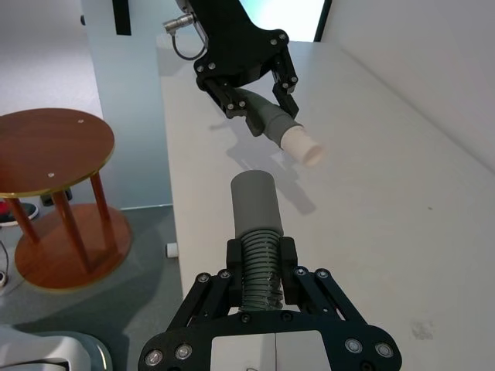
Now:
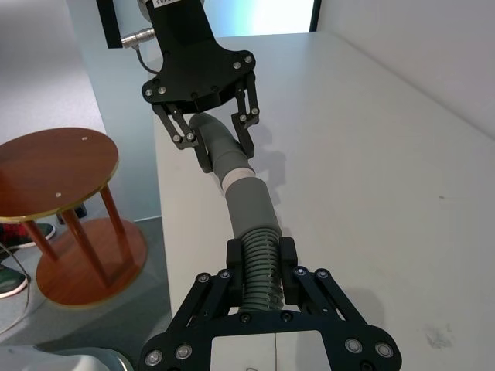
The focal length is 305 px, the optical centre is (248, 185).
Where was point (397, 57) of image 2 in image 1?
[396, 76]
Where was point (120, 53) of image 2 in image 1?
[128, 41]
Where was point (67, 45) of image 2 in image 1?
[64, 24]
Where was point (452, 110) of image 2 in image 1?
[443, 130]
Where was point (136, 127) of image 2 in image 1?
[134, 116]
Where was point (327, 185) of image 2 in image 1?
[327, 187]
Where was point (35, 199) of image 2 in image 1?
[27, 177]
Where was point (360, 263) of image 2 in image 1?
[356, 260]
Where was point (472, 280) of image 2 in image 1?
[453, 283]
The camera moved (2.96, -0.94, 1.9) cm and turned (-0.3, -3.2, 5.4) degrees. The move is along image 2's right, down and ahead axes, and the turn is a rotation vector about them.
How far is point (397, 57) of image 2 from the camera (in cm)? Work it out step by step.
Same point in image 1: (396, 76)
Lens distortion: small
Corrected for the turn = (396, 76) rotated by (0.3, 3.2, -5.4) degrees = (406, 56)
Shift in x = 406 - 397 = 9 px, too small to triangulate
Estimated depth: about 63.6 cm
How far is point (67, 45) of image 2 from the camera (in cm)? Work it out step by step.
Same point in image 1: (64, 24)
Lens distortion: small
Corrected for the turn = (64, 24) rotated by (0.3, 3.2, -5.4) degrees = (72, 44)
Shift in x = 72 - 67 = 5 px, too small to triangulate
Estimated depth: about 235.9 cm
